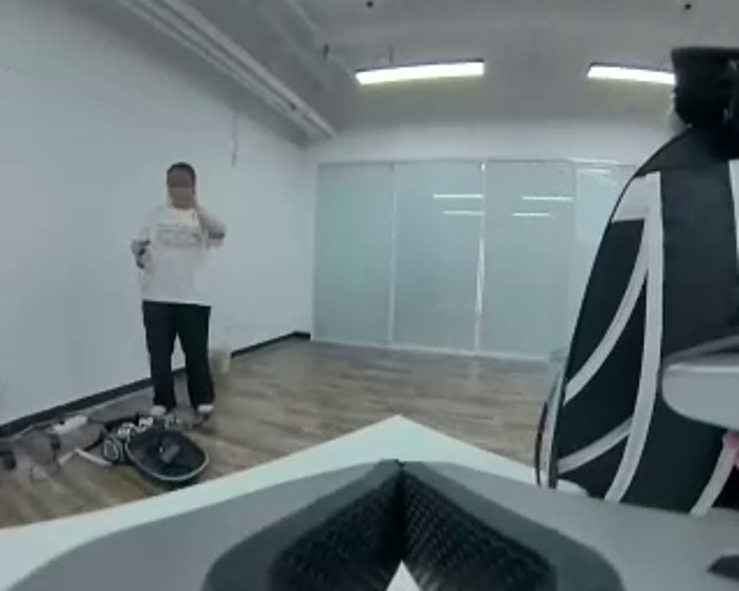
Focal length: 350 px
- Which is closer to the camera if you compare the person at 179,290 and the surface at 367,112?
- The person at 179,290 sits closer.
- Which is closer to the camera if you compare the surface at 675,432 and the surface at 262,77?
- The surface at 675,432 sits closer.
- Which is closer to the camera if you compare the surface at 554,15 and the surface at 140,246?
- The surface at 140,246 sits closer.
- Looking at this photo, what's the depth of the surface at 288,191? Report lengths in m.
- Estimated at 4.52 m.
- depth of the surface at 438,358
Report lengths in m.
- The surface at 438,358 sits about 4.28 m away.
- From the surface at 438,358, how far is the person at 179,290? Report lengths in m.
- Close to 3.12 m.
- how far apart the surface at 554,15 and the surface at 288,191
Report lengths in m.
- I'd say 3.83 m.
